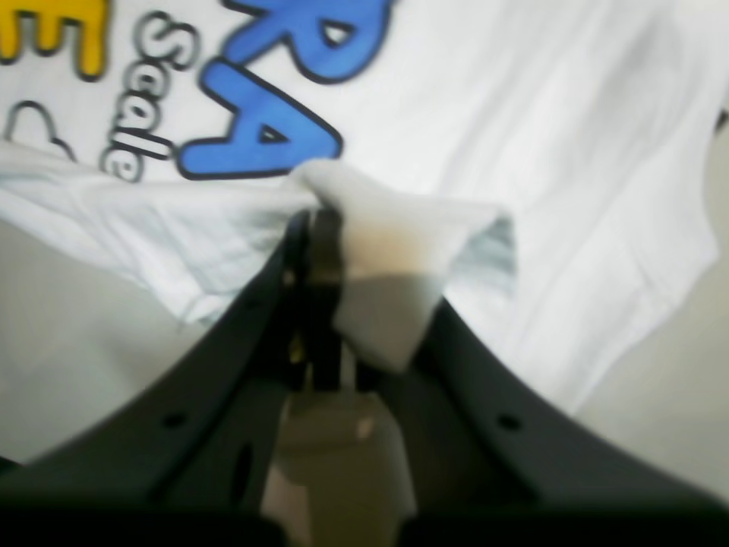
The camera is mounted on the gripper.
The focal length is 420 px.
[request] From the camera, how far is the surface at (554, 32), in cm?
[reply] 16.9 cm
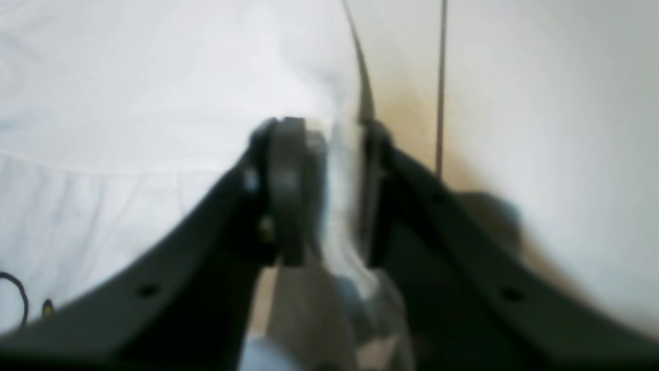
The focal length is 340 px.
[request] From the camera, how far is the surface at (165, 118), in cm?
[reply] 13.2 cm
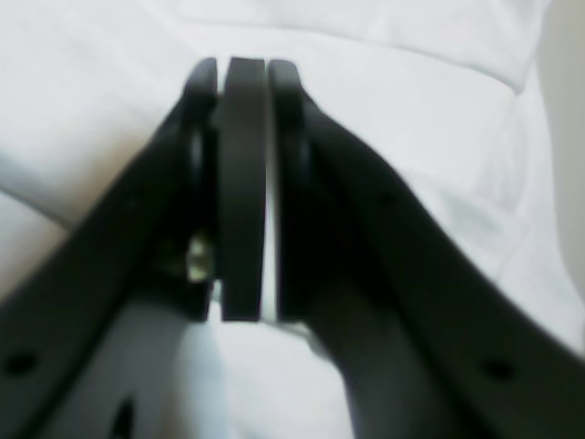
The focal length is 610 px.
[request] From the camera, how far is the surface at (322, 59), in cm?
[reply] 17.0 cm
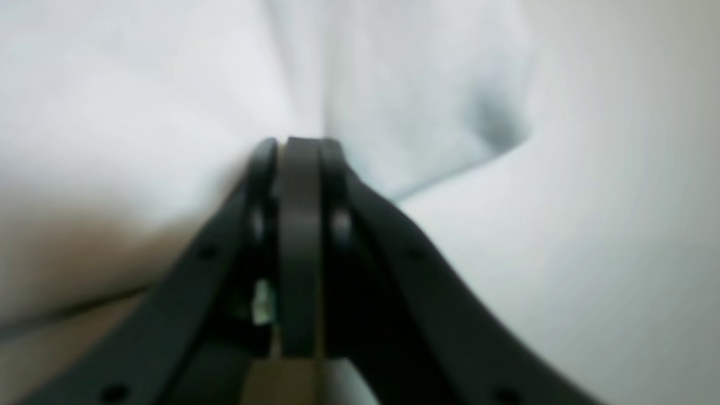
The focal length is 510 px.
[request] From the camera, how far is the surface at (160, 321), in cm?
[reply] 6.6 cm
